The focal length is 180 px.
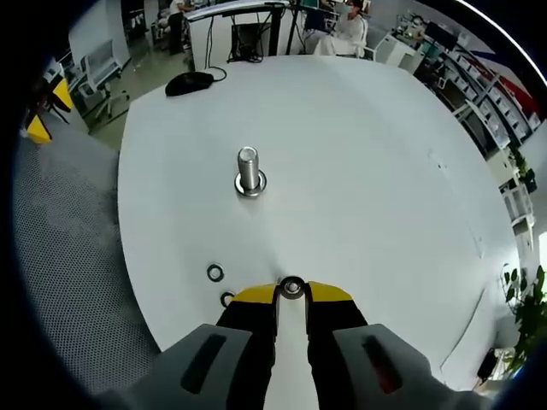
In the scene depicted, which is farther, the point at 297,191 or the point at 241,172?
the point at 297,191

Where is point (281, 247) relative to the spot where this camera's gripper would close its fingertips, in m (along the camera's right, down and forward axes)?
(-0.014, -0.009, 0.066)

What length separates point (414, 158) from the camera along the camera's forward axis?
0.928 ft

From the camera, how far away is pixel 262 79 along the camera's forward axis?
1.054ft

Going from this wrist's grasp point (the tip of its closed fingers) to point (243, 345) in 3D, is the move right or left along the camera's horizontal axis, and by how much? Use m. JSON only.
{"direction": "left", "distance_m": 0.025}

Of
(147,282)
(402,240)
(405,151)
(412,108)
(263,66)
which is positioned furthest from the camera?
(412,108)

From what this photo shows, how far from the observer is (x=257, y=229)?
0.650 feet

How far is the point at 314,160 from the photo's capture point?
244mm

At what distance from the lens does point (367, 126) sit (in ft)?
0.97

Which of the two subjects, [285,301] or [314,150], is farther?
[314,150]

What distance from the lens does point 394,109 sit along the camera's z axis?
1.140 feet

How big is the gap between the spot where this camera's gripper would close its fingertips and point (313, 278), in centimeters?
6.4

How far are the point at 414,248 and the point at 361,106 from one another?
30.2 centimetres

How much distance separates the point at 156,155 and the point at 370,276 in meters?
0.34

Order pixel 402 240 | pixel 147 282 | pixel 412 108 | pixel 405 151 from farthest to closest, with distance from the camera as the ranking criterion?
pixel 412 108
pixel 405 151
pixel 402 240
pixel 147 282

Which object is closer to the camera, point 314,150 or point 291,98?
point 314,150

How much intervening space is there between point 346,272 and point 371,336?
5.75 inches

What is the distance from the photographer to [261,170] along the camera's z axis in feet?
0.75

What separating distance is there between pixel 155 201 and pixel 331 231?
0.23m

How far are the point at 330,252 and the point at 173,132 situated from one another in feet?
0.97

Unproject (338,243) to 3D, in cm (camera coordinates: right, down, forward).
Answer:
(6.4, 4.6, 20.2)

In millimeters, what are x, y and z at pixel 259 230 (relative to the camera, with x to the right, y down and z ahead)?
(-28, 28, 198)

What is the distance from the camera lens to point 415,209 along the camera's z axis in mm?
235

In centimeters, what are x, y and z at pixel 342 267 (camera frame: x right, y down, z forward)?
(6.7, 7.3, 19.1)

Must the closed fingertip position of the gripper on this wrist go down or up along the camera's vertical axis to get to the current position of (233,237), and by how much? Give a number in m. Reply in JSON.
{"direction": "up", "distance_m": 0.020}

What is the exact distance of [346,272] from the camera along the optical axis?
0.19 meters

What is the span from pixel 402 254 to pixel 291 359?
0.637 ft
